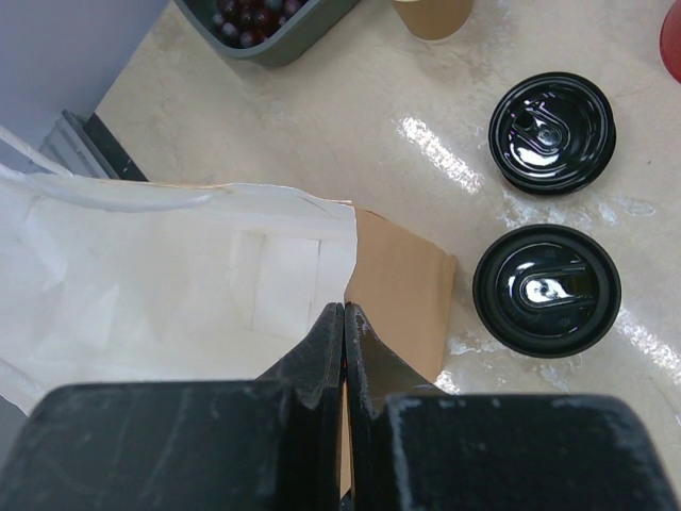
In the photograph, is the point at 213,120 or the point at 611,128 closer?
the point at 611,128

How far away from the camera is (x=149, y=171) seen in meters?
0.529

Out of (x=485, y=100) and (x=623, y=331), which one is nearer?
(x=623, y=331)

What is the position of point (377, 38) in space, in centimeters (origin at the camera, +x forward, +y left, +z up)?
(42.6, -2.9, 22.9)

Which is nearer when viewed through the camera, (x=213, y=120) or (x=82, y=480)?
(x=82, y=480)

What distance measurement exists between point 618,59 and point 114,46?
0.584m

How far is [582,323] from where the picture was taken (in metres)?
0.253

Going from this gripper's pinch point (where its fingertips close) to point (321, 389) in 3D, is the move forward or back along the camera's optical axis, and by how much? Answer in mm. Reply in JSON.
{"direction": "back", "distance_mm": 74}

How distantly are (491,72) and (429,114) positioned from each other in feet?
0.215

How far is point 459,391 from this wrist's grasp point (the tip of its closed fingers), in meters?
0.116

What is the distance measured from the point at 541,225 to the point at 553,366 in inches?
5.68

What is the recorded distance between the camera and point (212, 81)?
1.643ft

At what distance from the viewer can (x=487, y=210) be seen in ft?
1.243

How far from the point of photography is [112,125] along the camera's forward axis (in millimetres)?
558

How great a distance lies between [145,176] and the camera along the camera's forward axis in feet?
1.741

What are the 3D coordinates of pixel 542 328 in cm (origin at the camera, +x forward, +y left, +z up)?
(26.2, -12.1, -4.2)

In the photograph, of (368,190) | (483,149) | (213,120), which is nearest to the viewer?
(483,149)

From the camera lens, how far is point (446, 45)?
0.400 meters

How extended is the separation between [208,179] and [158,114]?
0.123m

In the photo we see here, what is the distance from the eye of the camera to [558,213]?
358 millimetres

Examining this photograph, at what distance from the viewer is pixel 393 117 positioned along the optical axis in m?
0.416

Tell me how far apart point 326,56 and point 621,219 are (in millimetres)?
328

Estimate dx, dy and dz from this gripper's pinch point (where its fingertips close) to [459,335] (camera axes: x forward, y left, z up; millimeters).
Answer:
(233, -102, -49)

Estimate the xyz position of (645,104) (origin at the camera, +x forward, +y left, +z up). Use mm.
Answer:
(338, -243, 129)

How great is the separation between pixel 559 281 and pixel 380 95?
0.861 ft

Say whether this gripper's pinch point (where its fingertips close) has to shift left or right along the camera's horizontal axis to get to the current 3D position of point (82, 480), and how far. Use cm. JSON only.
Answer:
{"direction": "left", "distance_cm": 1.8}

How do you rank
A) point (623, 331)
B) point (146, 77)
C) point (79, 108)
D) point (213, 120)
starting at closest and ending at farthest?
point (623, 331), point (213, 120), point (146, 77), point (79, 108)
